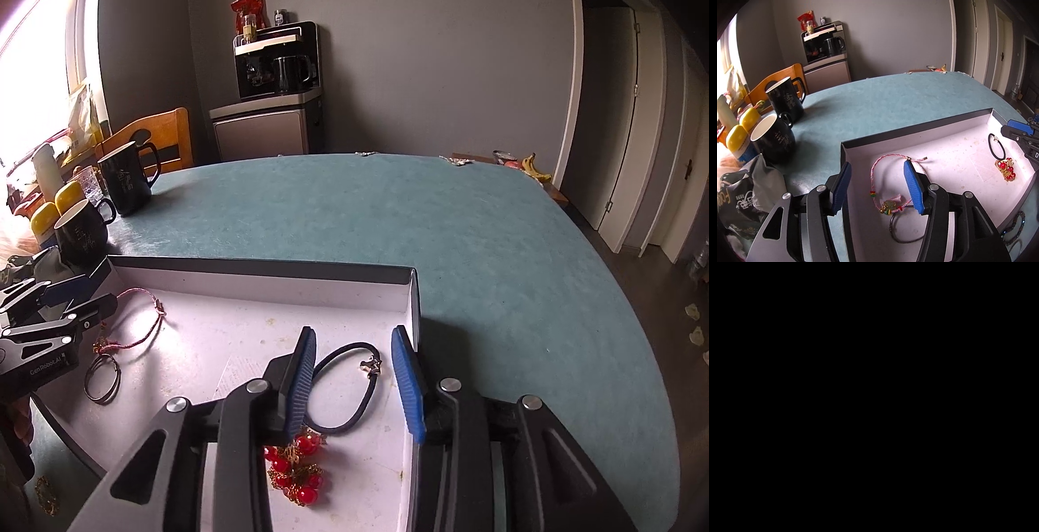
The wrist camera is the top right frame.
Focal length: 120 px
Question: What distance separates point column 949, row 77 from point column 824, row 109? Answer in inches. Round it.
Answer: 18 inches

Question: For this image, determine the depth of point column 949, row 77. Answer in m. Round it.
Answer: 0.39 meters

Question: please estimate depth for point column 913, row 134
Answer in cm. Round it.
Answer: 17 centimeters

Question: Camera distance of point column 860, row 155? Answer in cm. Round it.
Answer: 17 centimeters

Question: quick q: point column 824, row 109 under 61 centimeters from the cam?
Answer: yep

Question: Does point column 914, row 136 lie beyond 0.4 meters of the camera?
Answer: nope

